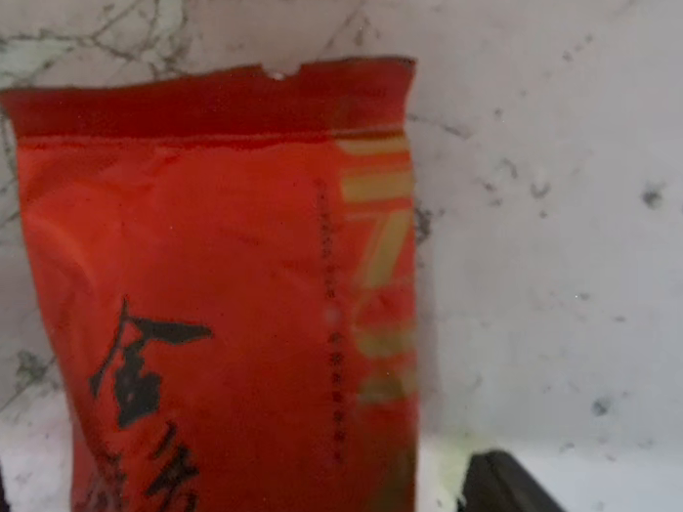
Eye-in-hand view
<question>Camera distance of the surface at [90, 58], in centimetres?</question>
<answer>About 9.0 centimetres.</answer>
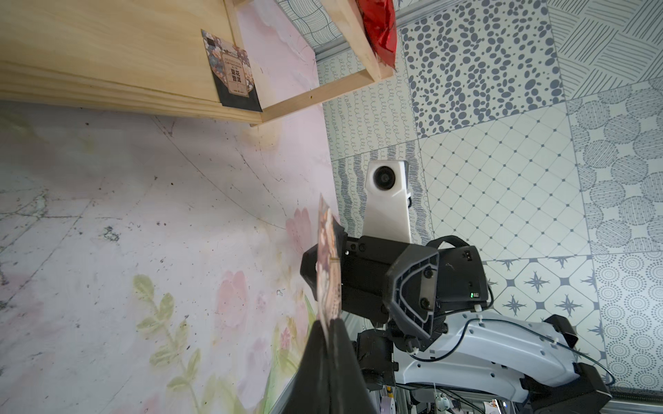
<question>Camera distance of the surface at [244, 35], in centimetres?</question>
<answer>About 40.4 centimetres.</answer>
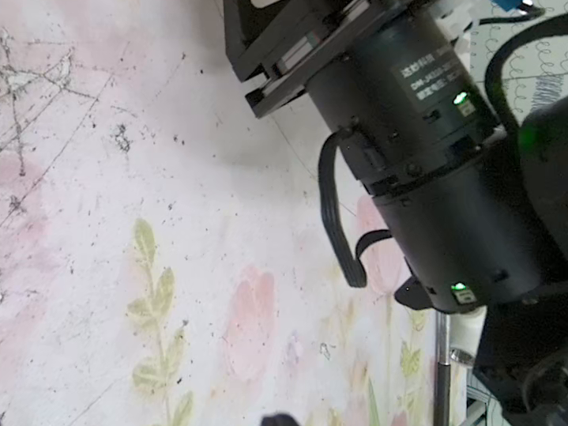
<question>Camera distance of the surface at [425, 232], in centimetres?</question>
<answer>About 22.8 centimetres.</answer>
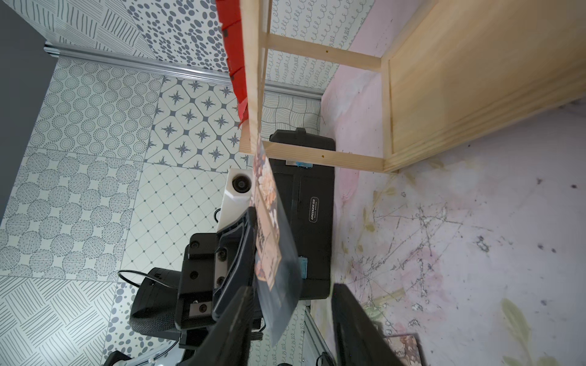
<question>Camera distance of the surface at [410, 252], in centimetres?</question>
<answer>About 26.2 centimetres.</answer>
